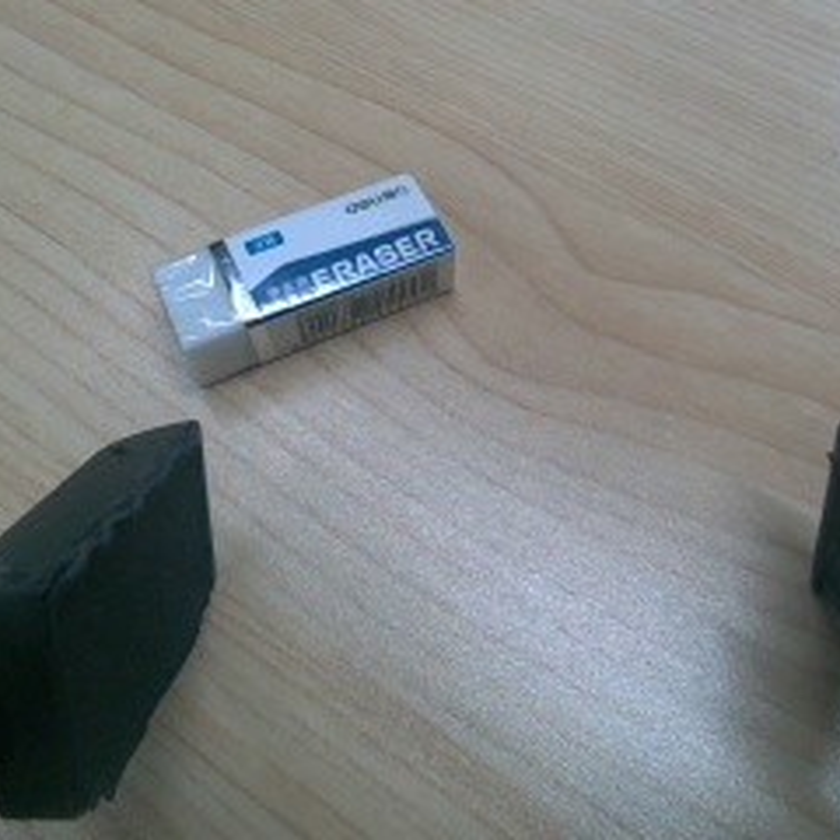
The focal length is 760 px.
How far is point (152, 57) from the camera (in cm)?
15.4
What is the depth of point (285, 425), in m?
0.11
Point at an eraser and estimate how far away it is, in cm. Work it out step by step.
Position in the image: (302, 278)
Opposite edges: (176, 327), (440, 224)
Span in the image = √((440 − 176)² + (327 − 224)²) = 283 px
Physical span ≈ 4.3 cm
Distance from the camera = focal length × physical span ÷ span in the image = 760 × 4.3 ÷ 283 = 11.5 cm
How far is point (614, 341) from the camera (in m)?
0.12
